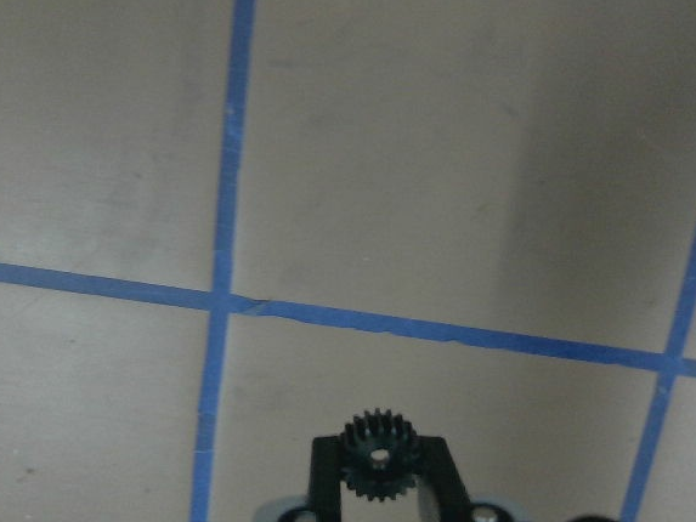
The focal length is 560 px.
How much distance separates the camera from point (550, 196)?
11.20 inches

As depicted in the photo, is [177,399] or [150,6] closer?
[150,6]

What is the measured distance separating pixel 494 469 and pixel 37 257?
26.7 centimetres

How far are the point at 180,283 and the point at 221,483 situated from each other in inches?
4.55

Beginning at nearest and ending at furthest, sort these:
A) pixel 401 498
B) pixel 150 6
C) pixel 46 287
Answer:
1. pixel 401 498
2. pixel 150 6
3. pixel 46 287

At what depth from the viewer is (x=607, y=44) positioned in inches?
10.67

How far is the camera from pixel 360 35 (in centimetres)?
26.6

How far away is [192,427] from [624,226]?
0.249m

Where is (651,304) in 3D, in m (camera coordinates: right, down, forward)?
(0.158, 0.023, 0.297)

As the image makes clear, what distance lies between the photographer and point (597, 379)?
1.000 feet

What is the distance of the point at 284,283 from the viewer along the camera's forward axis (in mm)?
288

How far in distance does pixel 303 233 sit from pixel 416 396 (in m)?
0.107

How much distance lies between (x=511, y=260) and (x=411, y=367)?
7.6cm

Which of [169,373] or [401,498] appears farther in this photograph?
[169,373]

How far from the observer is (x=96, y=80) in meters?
0.266

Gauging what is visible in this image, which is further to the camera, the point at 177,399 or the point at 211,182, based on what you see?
the point at 177,399

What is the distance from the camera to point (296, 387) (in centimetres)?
30.0

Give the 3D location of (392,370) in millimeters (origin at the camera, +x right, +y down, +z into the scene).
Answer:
(24, 58, 300)

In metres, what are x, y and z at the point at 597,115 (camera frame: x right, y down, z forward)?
(0.121, -0.070, 0.277)

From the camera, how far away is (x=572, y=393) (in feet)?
1.004

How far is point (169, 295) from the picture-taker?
0.288 metres

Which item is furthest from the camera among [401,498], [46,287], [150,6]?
[46,287]
